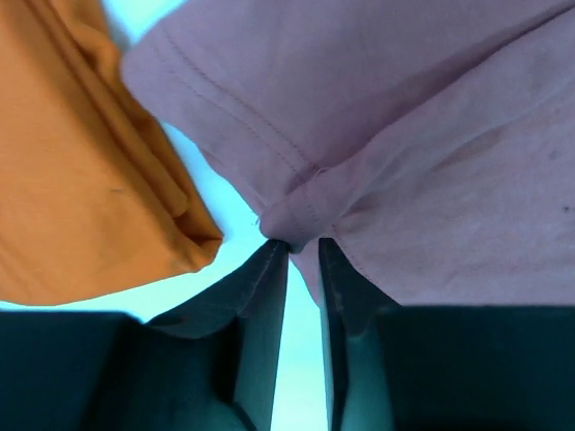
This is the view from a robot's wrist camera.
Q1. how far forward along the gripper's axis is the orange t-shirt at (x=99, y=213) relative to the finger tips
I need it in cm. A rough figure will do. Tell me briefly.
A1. About 1 cm.

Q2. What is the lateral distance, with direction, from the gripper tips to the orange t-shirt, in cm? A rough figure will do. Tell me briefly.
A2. Maybe 8 cm left.

